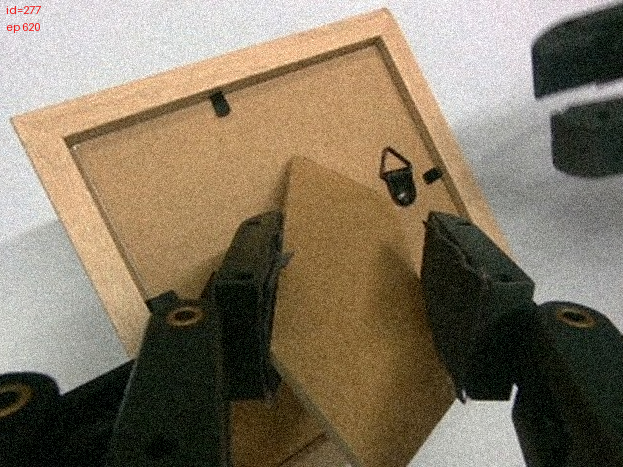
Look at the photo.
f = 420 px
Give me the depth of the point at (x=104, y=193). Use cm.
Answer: 9.9 cm.
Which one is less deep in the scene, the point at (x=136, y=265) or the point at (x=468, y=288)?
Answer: The point at (x=468, y=288).
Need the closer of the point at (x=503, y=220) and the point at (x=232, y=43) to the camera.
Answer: The point at (x=503, y=220).
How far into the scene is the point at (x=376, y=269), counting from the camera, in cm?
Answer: 9.9 cm.
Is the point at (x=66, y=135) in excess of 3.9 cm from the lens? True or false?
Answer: True.
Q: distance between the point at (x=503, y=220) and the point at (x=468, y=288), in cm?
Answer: 13.7 cm.
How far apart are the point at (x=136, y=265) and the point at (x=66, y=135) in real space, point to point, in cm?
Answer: 3.3 cm.
